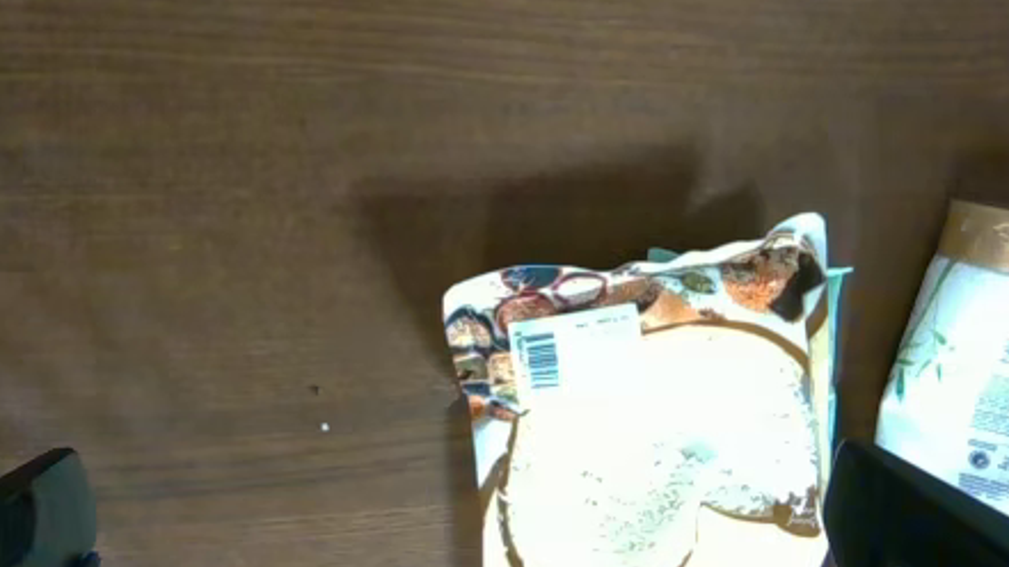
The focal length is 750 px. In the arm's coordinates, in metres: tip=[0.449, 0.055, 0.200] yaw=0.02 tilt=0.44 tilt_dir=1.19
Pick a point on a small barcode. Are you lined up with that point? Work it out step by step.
Small barcode: at (541, 348)
Spot straight below the gripper: (368, 277)
Gap right in the image ≈ 0.063 m
Gap up in the image ≈ -0.023 m
Image right, in the arm's axes = (cos(yaw), sin(yaw)) = (cos(0.02), sin(0.02)) = (1.000, 0.020)
Image up, in the arm's axes = (-sin(yaw), cos(yaw)) = (-0.020, 1.000)
Move = gap right × image right + gap up × image up = 0.063 × (1.000, 0.020) + (-0.023) × (-0.020, 1.000) = (0.063, -0.022) m
Target = tip + move = (0.449, 0.055) + (0.063, -0.022) = (0.512, 0.033) m
Length of the move = √(0.063² + (-0.022)²) = 0.067 m
Lined up (within 0.02 m)? 0.067 ≥ 0.02, so no
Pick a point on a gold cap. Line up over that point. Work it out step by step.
Gold cap: at (1003, 241)
Spot straight below the gripper: (368, 277)
Gap right in the image ≈ 0.259 m
Gap up in the image ≈ 0.018 m
Image right, in the arm's axes = (cos(yaw), sin(yaw)) = (cos(0.02), sin(0.02)) = (1.000, 0.020)
Image up, in the arm's axes = (-sin(yaw), cos(yaw)) = (-0.020, 1.000)
Move = gap right × image right + gap up × image up = 0.259 × (1.000, 0.020) + 0.018 × (-0.020, 1.000) = (0.259, 0.023) m
Target = tip + move = (0.449, 0.055) + (0.259, 0.023) = (0.708, 0.078) m
Length of the move = √(0.259² + 0.023²) = 0.260 m
Already lined up (within 0.02 m)? 0.260 ≥ 0.02, so no
